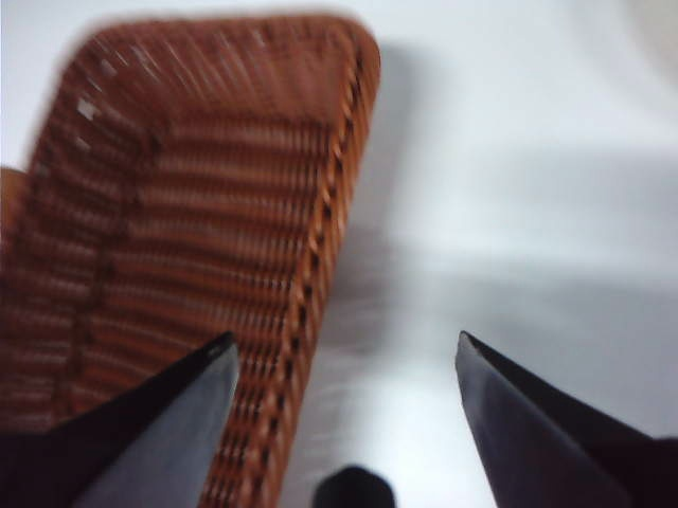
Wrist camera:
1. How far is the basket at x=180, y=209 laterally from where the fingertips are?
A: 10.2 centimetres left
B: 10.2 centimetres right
A: 10.2 centimetres left
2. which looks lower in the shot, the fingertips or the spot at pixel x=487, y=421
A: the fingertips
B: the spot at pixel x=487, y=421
B: the spot at pixel x=487, y=421
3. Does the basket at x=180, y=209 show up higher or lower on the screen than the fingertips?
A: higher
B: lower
A: higher
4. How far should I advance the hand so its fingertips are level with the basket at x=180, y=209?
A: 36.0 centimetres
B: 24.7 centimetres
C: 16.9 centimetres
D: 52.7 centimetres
C: 16.9 centimetres
